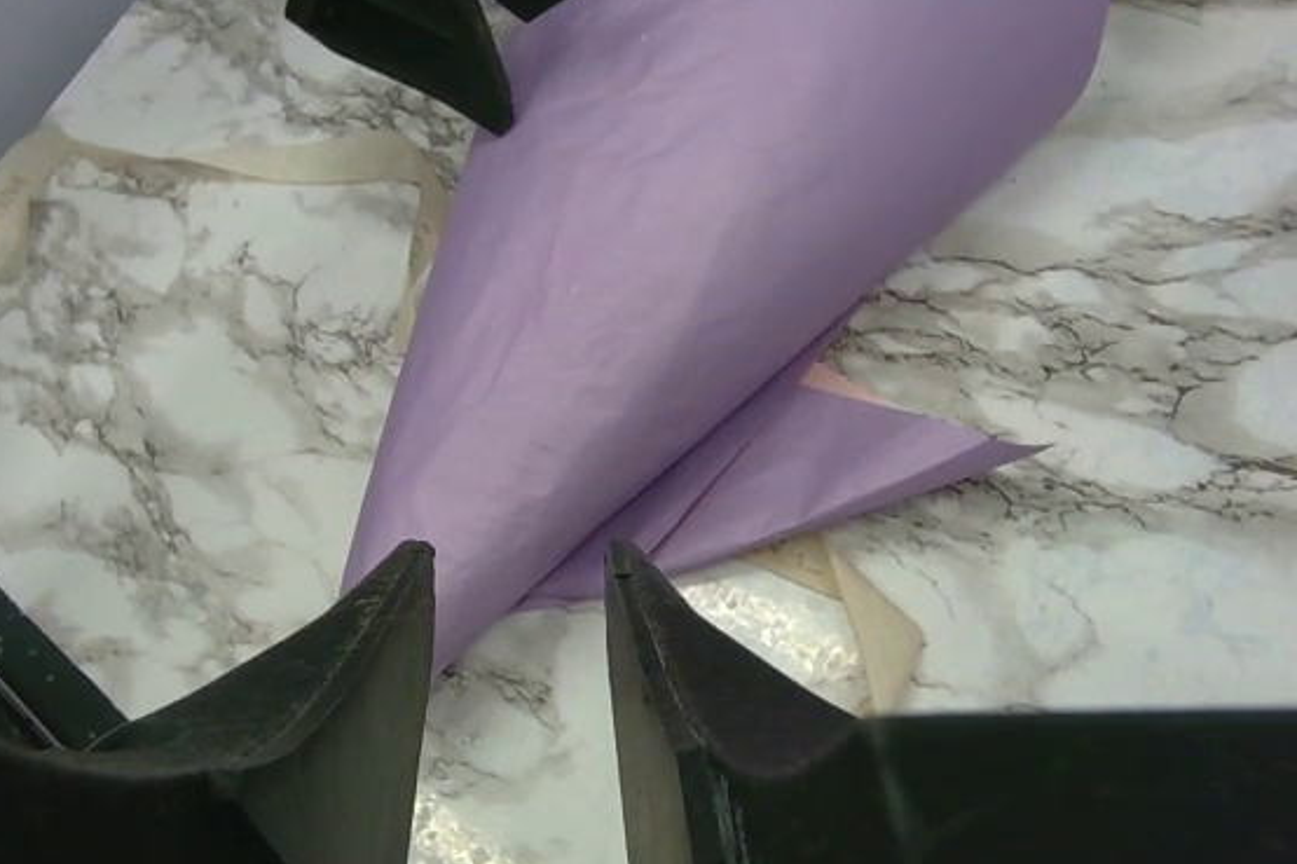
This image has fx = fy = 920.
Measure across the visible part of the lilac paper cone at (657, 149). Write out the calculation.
True span ≈ 15.9 cm
Endpoints: (537, 22), (826, 328)
Span in the image = √((826 − 537)² + (328 − 22)²) = 421 px
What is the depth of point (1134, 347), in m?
0.322
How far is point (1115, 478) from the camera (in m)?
0.308
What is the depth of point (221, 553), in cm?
42.8
